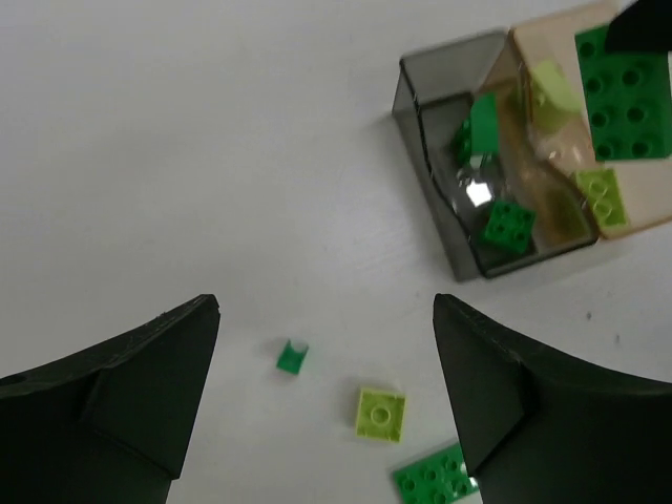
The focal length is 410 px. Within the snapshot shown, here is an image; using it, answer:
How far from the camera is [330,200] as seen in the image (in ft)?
1.06

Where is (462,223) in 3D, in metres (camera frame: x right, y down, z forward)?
(0.089, -0.025, 0.297)

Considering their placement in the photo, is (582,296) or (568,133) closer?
(582,296)

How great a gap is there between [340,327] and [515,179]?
0.596 ft

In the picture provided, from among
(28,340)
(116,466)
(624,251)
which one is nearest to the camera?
(116,466)

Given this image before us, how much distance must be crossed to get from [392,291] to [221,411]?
0.498 feet

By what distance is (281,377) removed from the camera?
299mm

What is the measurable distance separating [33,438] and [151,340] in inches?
1.51

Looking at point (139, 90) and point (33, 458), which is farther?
point (139, 90)

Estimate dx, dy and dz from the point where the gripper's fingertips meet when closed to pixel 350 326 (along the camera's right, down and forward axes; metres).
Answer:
(0.014, 0.034, 0.157)

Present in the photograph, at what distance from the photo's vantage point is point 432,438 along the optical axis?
0.29 m

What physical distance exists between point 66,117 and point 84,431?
34.6 cm

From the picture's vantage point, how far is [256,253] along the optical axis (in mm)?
315

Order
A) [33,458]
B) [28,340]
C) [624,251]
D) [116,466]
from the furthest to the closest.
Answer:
1. [624,251]
2. [28,340]
3. [116,466]
4. [33,458]

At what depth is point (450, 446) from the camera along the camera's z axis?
290 mm

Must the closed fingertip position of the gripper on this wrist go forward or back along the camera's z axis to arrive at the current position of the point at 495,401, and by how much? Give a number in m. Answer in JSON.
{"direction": "back", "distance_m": 0.060}

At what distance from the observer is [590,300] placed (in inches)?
12.32

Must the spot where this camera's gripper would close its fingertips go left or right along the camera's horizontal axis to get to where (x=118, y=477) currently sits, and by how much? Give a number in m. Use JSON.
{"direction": "left", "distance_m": 0.040}

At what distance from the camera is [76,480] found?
2.84 inches

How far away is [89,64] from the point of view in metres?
0.34

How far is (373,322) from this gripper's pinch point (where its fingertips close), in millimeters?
164

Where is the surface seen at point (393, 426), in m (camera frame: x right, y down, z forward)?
(0.036, 0.113, 0.274)

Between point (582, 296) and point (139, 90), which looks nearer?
point (582, 296)

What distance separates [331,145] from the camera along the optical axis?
0.33m

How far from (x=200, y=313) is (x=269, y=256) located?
183 millimetres

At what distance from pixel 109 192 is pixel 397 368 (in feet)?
0.85

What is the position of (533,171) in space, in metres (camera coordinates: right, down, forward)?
(0.157, -0.069, 0.329)
